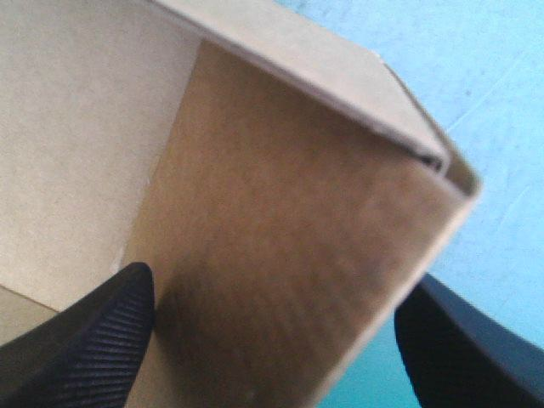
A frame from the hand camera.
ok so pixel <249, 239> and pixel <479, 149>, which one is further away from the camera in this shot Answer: It would be pixel <479, 149>.
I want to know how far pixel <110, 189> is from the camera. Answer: Looks like 19.9 centimetres.
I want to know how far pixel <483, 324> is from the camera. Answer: The depth is 8.8 centimetres.
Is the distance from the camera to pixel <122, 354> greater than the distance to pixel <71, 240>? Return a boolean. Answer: False
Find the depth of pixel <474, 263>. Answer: Approximately 19.1 centimetres.
